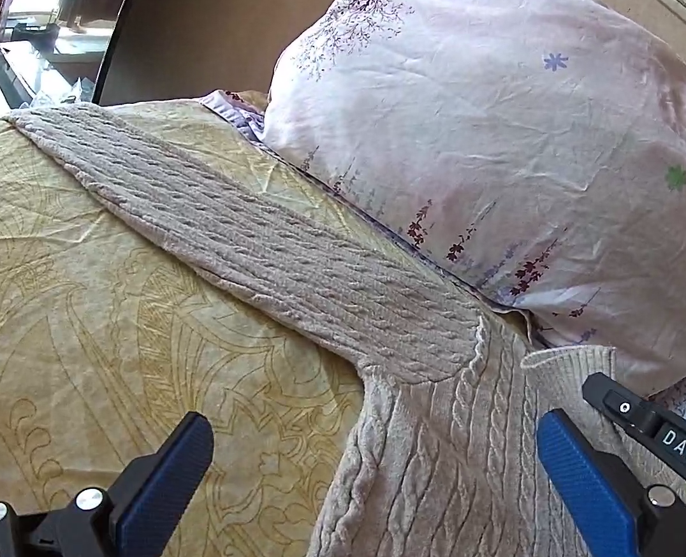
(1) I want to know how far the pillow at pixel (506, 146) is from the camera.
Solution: 10.3 inches
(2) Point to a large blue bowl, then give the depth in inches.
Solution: no large blue bowl visible
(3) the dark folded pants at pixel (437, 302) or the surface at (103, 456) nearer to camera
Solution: not in view
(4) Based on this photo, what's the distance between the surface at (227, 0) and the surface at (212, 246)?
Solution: 20.2 inches
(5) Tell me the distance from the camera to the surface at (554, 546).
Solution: 6.0 inches
